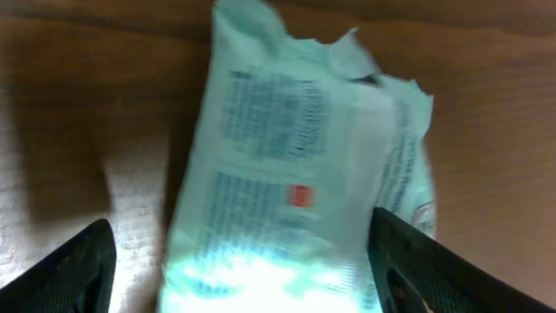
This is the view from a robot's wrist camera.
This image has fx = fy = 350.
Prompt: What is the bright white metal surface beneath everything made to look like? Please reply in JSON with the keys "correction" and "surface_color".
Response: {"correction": "The surface is not bright white metal; it looks like dark brown wood.", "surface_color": "brown"}

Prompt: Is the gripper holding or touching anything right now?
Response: One of its dark fingers seems to be against the edge of the pale packet, but it isn't clear whether it has a grip on it.

Prompt: Relative to the gripper, how far over to the left or right is the pale green packet at (300,174), in mm? Digits only. Positive means left.
Response: -19

Prompt: How far past the fingertips, in the pointing direction, is the pale green packet at (300,174), in mm? Digits only.
Response: 9

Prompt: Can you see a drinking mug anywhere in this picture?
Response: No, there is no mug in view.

